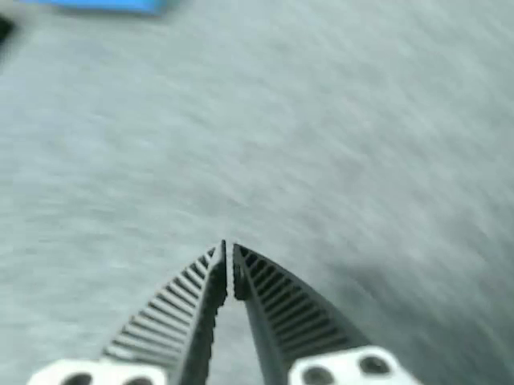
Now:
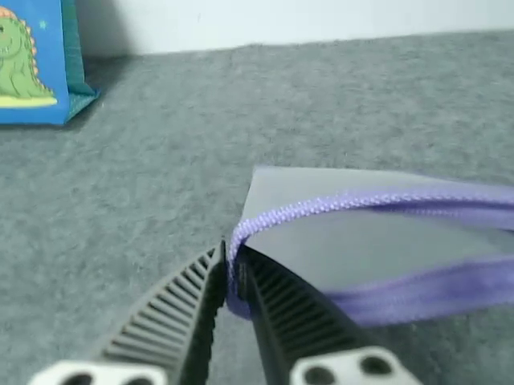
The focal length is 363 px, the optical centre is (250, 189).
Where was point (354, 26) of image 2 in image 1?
out of view
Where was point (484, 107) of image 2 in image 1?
out of view
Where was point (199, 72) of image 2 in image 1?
out of view
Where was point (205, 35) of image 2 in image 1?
out of view
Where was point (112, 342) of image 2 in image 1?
on the gripper
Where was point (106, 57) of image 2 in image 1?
out of view
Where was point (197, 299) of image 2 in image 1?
on the gripper
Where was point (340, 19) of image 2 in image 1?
out of view
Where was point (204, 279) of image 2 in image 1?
on the gripper
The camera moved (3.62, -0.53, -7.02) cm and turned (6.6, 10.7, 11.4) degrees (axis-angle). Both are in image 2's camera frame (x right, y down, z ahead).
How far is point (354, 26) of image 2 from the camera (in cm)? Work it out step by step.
In image 1: out of view, so can't triangulate
Estimated depth ≈ 40.8 cm
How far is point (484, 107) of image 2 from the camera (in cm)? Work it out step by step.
In image 1: out of view, so can't triangulate
Estimated depth ≈ 31.5 cm
